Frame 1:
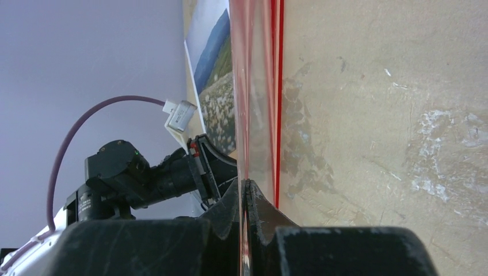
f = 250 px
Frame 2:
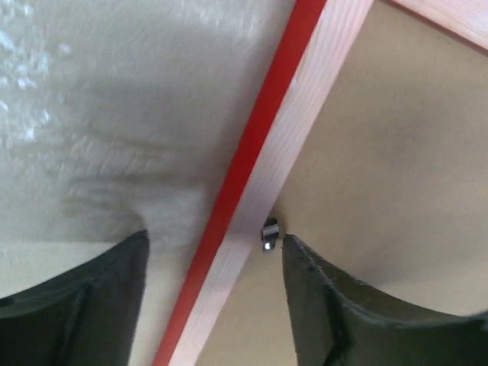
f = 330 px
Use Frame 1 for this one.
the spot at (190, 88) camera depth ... 75 cm
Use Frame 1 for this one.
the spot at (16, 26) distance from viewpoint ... 60 cm
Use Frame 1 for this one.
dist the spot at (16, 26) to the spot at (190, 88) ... 43 cm
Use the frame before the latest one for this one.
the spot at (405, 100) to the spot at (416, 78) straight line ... 2 cm
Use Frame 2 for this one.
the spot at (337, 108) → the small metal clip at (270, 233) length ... 7 cm
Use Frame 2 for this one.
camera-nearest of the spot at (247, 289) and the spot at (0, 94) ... the spot at (0, 94)
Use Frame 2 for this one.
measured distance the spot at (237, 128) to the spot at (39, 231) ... 9 cm
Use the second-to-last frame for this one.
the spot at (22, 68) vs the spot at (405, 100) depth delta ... 39 cm
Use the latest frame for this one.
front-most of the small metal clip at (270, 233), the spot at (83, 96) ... the spot at (83, 96)
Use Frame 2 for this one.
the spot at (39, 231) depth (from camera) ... 13 cm
